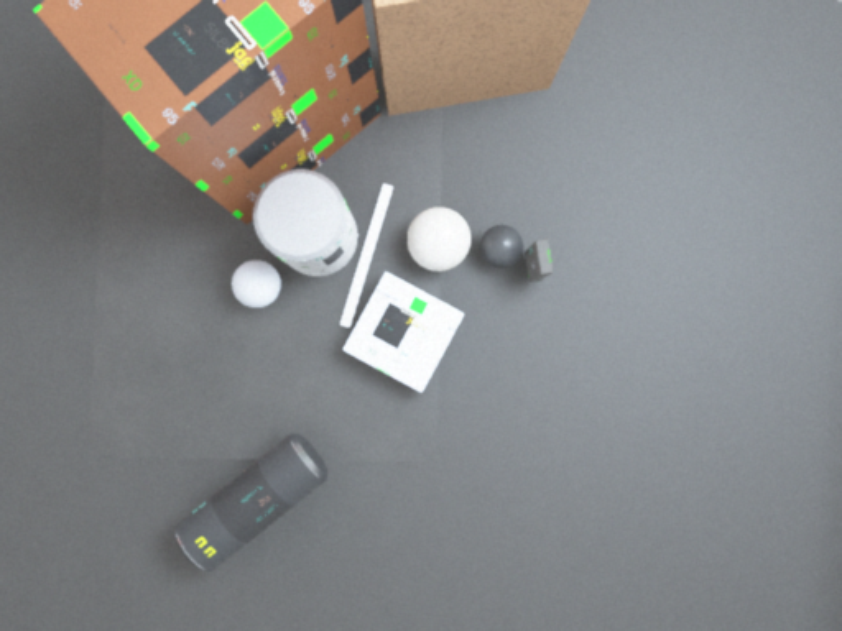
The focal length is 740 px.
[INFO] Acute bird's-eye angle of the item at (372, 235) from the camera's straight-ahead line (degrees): 18 degrees
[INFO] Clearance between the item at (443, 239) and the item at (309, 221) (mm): 48mm
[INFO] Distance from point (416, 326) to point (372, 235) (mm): 100mm
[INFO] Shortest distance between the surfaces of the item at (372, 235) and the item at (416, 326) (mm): 8mm
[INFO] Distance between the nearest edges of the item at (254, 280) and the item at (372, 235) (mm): 62mm
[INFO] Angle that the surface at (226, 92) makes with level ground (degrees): 89 degrees
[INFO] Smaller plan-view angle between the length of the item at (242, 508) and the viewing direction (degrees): 53 degrees
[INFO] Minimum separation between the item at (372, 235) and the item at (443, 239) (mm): 33mm
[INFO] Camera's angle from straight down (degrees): 4 degrees
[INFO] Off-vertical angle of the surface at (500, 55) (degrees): 0 degrees
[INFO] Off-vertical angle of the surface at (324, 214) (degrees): 90 degrees
